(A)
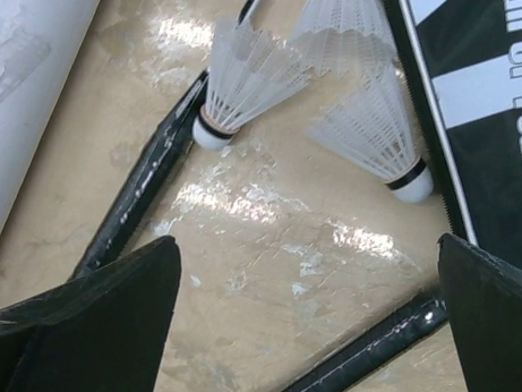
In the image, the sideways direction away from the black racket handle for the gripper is left.
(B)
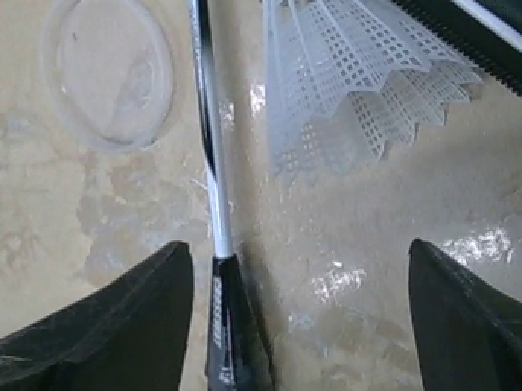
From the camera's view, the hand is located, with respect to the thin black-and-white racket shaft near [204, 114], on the right.
